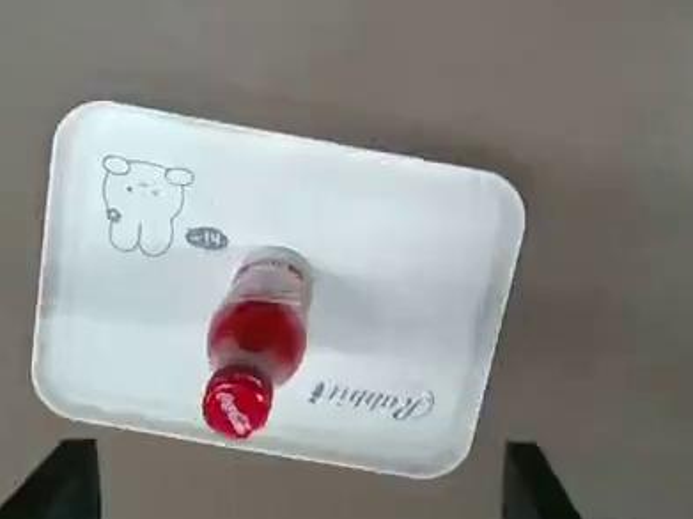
Prompt: How far does the camera sit from the white tray near (135,379) in millimetres? No need to be exact. Digits only. Not visible? Then just say 'can't see it'.
Response: 484

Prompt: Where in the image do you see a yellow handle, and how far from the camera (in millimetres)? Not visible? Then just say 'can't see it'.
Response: can't see it

Prompt: Is the spot at (289,259) nearer the camera than the spot at (234,372), or is it the reverse?
Response: spot at (234,372)

